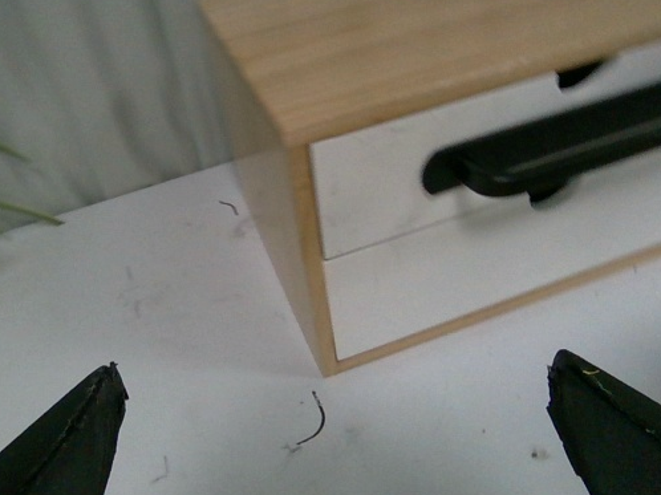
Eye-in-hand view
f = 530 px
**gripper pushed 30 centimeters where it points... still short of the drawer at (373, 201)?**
No

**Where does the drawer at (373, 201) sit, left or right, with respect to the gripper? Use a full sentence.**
To reach the drawer at (373, 201), the hand has to go right.

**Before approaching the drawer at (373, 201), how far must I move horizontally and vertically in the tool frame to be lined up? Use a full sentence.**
The in-plane displacement from the gripper axis to the drawer at (373, 201) amounts to 4.7 centimeters right and 5.5 centimeters down.

